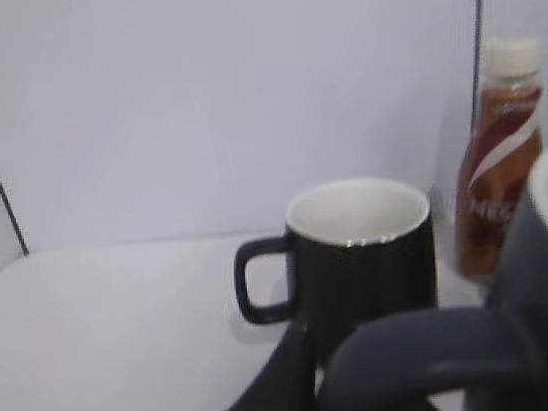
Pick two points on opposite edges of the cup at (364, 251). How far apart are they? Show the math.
Real size ≈ 11.6 cm
Edges: (243, 314), (431, 217)
Apparent size = √((431 - 243)² + (314 - 217)²) = 212 px
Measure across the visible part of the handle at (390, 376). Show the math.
Real size ≈ 3.5 cm
Edges: (317, 407), (521, 324)
Apparent size = √((521 - 317)² + (407 - 324)²) = 220 px
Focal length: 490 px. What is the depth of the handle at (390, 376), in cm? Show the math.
Distance = focal length · real size / apparent size = 490 · 3.5 / 220 = 7.8 cm
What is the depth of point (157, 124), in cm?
38.7
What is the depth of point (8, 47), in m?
0.359
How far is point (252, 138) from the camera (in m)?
0.394
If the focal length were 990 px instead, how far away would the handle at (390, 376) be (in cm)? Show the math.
Distance = focal length · real size / apparent size = 990 · 3.5 / 220 = 15.8 cm
